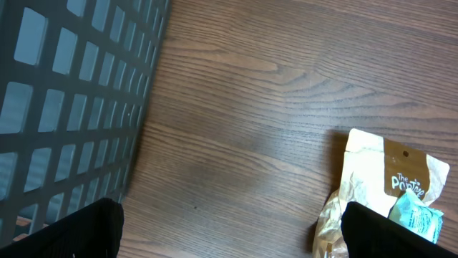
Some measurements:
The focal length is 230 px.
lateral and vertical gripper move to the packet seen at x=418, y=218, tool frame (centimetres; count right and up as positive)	19.5, -11.3
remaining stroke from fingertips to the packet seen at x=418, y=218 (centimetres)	10.2
